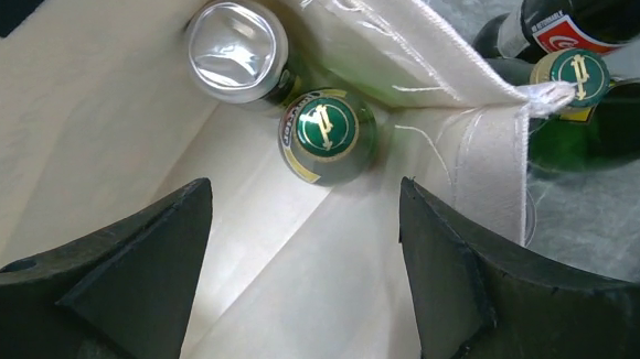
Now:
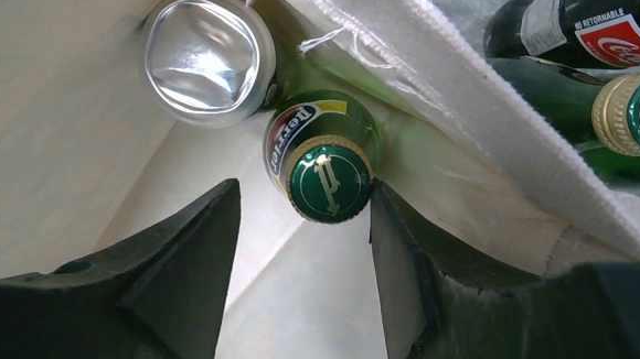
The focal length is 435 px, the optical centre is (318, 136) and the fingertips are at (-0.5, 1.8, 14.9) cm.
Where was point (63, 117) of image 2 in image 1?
[123, 95]
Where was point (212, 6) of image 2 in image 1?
[241, 8]
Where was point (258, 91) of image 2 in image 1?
[274, 74]
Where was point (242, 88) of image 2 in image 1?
[261, 69]
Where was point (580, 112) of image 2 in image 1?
[523, 79]
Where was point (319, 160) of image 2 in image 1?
[317, 108]
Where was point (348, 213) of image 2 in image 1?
[339, 148]
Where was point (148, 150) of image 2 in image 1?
[180, 144]
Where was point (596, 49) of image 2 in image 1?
[549, 47]
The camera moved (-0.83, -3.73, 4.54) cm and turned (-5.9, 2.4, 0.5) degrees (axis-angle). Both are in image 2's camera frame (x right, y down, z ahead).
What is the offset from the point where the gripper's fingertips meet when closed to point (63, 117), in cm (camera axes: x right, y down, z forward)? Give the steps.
In image 1: (123, 95)
Lens distortion: small
With the camera's turn undone = (123, 95) rotated by (5.9, -2.4, -0.5) degrees = (97, 50)
Shift in y = 50 - 117 = -67 px
Pixels from centre = 50 - 136 = -86 px
Depth = (focal length * move down - pixels from centre * move ahead) / shift = (435 * (-3.73) - (-86) * 4.54) / (-67) = (-1622.55 - (-390.44)) / (-67) = -1232.11 / (-67) = 18.4 cm
Right of the camera = (x - centre x) * depth / focal length = (63 - 318) * 18.4 / 435 = -10.8 cm
Down from the camera = (y - centre y) * depth / focal length = (117 - 136) * 18.4 / 435 = -0.8 cm
From the fingertips = (right, down, depth) - fingertips = (-10.8, -0.8, 18.4) - (-0.5, 1.8, 14.9) = (-10.3, -2.6, 3.5) cm
If I closed now, would that point be between the fingertips? no
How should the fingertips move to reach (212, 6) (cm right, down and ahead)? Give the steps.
In image 1: (241, 8)
Lens distortion: small
With the camera's turn undone = (241, 8) rotated by (5.9, -2.4, -0.5) degrees = (217, -43)
Shift in y = -43 - 6 = -49 px
Pixels from centre = -43 - 136 = -179 px
Depth = (focal length * move down - pixels from centre * move ahead) / shift = (435 * (-3.73) - (-179) * 4.54) / (-49) = (-1622.55 - (-812.66)) / (-49) = -809.89 / (-49) = 16.5 cm
Right of the camera = (x - centre x) * depth / focal length = (212 - 318) * 16.5 / 435 = -4.0 cm
Down from the camera = (y - centre y) * depth / focal length = (6 - 136) * 16.5 / 435 = -4.9 cm
From the fingertips = (right, down, depth) - fingertips = (-4.0, -4.9, 16.5) - (-0.5, 1.8, 14.9) = (-3.5, -6.7, 1.6) cm
If I closed now, would that point be between the fingertips? no
